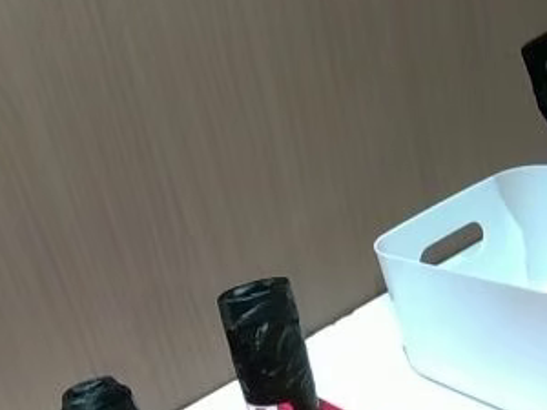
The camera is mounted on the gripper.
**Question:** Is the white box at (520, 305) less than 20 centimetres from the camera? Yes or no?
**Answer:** No.

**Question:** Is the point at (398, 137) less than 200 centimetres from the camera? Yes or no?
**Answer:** Yes.

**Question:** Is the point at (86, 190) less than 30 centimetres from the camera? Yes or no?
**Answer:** No.

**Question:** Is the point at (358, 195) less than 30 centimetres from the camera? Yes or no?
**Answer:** No.

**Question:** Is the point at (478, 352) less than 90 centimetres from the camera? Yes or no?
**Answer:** Yes.

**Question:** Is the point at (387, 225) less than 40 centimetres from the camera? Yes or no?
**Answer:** No.

